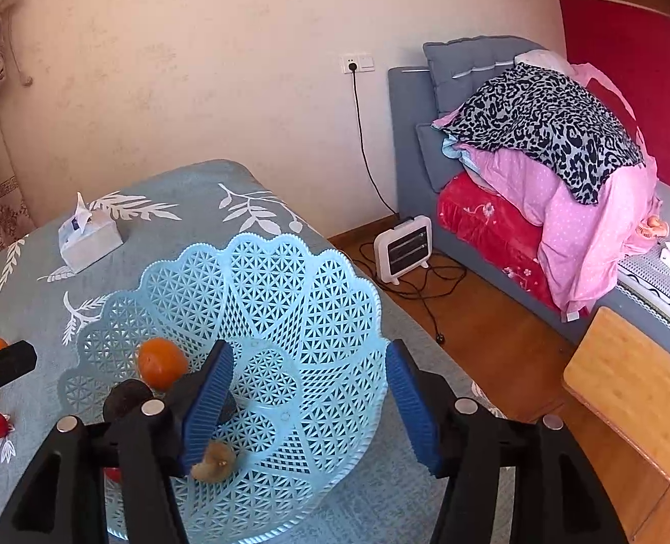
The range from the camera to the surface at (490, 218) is 1139 millimetres.
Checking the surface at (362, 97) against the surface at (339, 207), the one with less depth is the surface at (362, 97).
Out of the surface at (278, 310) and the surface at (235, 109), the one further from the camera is the surface at (235, 109).
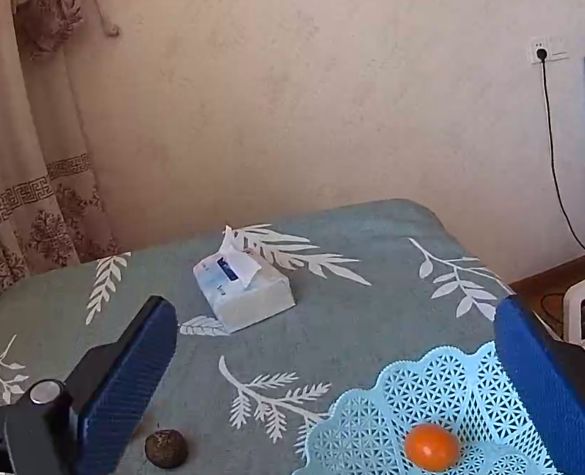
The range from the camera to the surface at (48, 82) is 1099 millimetres.
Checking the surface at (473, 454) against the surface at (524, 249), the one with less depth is the surface at (473, 454).
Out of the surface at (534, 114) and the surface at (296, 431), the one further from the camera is the surface at (534, 114).
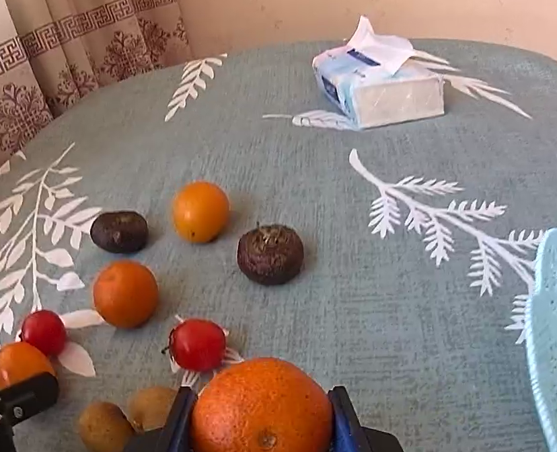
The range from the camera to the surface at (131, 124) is 502 millimetres.
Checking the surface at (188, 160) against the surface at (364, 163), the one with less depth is the surface at (364, 163).
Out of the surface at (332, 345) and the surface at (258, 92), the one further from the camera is the surface at (258, 92).
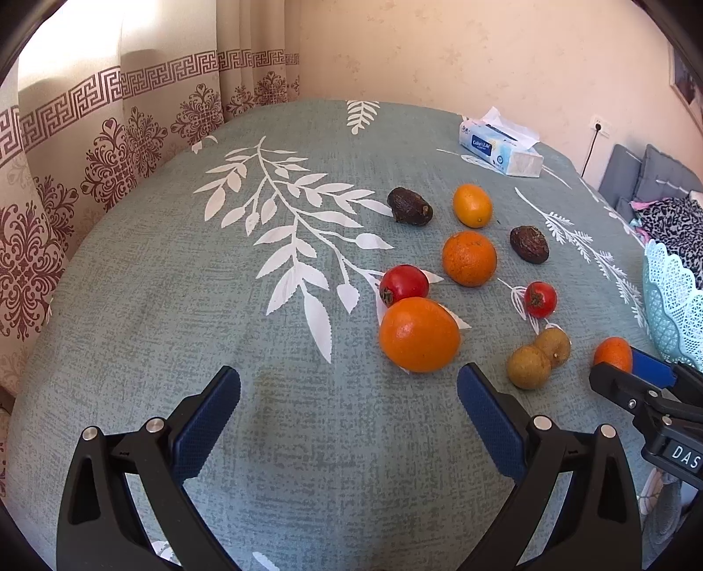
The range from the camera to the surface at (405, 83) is 857 millimetres.
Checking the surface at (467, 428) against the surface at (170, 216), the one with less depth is the surface at (467, 428).
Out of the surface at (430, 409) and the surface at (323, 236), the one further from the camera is the surface at (323, 236).
